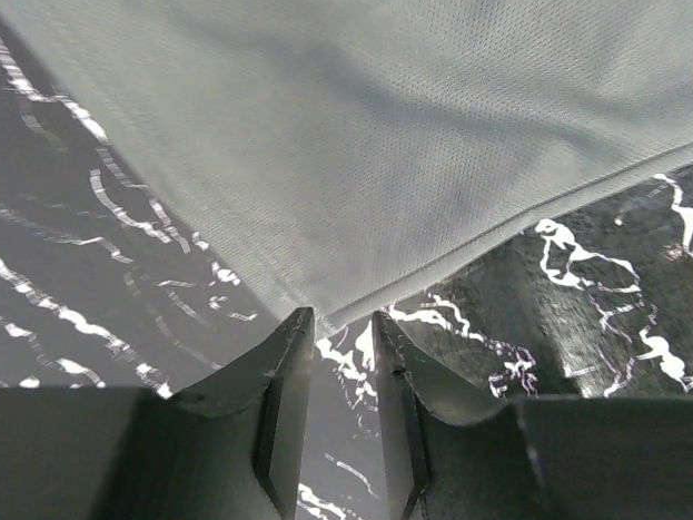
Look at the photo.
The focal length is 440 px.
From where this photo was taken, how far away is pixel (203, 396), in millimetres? 72 mm
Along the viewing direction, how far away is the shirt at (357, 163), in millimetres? 162 mm
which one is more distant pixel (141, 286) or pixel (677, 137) Pixel (141, 286)
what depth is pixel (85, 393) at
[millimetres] 34 mm
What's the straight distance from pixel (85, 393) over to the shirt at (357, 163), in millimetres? 138 mm
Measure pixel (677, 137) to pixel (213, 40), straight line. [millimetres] 158 mm
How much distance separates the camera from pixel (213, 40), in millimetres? 146 mm
